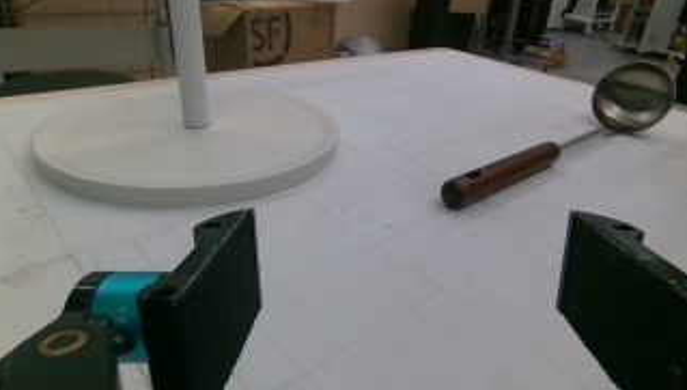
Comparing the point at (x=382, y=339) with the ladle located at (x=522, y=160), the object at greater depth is the ladle located at (x=522, y=160).
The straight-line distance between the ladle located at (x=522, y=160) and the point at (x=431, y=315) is 6.6 inches.
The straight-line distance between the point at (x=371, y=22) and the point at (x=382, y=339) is 119.9 inches.
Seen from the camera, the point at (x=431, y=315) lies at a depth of 8.0 inches.
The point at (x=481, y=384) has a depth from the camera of 6.8 inches.
